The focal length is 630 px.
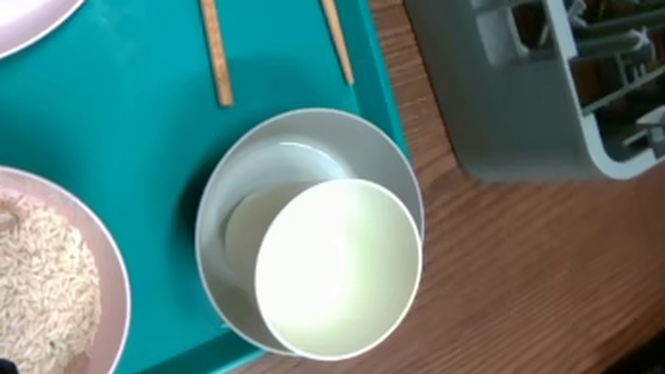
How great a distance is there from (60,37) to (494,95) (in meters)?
0.219

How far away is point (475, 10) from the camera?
12.63 inches

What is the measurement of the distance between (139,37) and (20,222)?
4.09 inches

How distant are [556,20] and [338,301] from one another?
0.162m

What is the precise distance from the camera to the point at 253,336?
28.9cm

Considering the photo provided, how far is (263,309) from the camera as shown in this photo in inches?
10.27

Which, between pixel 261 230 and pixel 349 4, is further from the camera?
pixel 349 4

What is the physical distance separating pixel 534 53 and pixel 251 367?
22.1 centimetres

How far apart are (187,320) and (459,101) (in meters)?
0.193

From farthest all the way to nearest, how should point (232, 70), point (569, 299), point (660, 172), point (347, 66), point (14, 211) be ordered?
point (660, 172) → point (569, 299) → point (347, 66) → point (232, 70) → point (14, 211)

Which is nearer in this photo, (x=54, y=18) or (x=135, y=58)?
(x=54, y=18)

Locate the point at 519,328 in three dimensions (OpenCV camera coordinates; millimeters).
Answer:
(125, 95, 422)

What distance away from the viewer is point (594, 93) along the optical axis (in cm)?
41.8

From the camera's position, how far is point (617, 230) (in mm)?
455

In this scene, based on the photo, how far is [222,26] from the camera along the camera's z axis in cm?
32.3

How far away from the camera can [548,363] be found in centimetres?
43.5

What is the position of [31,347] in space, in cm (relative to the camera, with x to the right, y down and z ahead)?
(-13.3, 7.1, 27.7)

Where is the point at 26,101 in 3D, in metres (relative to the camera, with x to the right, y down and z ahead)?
(-0.142, -0.040, 0.287)

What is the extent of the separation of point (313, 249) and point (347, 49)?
5.03 inches

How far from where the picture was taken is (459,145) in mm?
377

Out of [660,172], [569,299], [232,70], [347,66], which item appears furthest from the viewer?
[660,172]

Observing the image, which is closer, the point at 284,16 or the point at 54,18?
the point at 54,18

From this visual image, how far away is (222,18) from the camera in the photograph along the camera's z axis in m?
0.323
